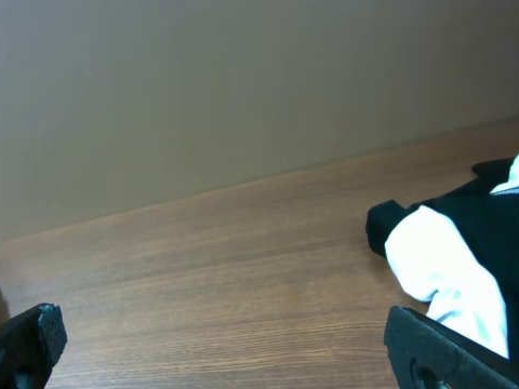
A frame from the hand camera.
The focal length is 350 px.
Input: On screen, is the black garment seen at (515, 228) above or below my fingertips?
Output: In the image, the black garment seen at (515, 228) is above the fingertips.
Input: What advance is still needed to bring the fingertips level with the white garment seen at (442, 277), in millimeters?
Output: 159 mm in the pointing direction.
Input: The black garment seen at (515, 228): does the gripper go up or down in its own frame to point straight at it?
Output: To aim directly at the black garment seen at (515, 228), the end effector must shift, in its own frame, down.
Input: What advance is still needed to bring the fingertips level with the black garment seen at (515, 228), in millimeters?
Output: 207 mm in the pointing direction.
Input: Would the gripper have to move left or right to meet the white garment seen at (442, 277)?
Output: Right, no doubt.
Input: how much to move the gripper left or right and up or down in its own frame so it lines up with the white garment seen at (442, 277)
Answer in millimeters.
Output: In the gripper's frame, pointing the fingers straight at the white garment seen at (442, 277) calls for a shift of 176 mm right and 109 mm down.
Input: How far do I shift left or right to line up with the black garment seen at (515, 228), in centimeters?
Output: 26.5 cm right to line up with the black garment seen at (515, 228).
